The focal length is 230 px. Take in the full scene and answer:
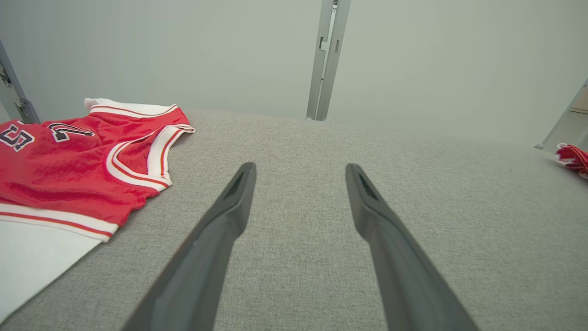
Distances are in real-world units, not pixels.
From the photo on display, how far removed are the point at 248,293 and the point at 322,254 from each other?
7.2cm

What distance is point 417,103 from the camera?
79.6cm

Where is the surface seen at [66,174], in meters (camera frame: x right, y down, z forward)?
(-0.241, 0.017, 0.227)

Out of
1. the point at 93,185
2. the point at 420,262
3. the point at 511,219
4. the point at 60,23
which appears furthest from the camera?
the point at 60,23

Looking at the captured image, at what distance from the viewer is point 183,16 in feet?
2.092

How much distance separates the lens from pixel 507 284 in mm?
201

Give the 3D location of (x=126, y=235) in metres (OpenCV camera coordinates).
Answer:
(-0.155, 0.071, 0.203)

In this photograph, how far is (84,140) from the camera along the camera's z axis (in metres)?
0.266

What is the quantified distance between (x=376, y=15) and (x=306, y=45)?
0.219 meters

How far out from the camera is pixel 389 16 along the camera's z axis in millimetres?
646

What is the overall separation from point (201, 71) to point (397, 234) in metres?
0.796

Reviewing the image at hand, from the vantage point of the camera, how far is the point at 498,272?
0.210 metres

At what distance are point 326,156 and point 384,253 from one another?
0.276m

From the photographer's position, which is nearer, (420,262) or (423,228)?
(420,262)

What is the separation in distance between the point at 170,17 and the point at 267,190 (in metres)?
0.667

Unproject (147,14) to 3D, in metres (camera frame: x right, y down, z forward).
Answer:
(-0.426, -0.417, 0.630)

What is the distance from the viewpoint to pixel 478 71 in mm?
740

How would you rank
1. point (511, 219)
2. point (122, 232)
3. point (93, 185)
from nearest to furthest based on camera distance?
point (122, 232), point (93, 185), point (511, 219)

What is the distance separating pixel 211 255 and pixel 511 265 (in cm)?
29.9

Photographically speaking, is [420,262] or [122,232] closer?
[420,262]

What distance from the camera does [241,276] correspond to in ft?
0.612

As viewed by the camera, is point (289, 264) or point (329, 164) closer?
point (289, 264)

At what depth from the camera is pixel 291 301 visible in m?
0.176
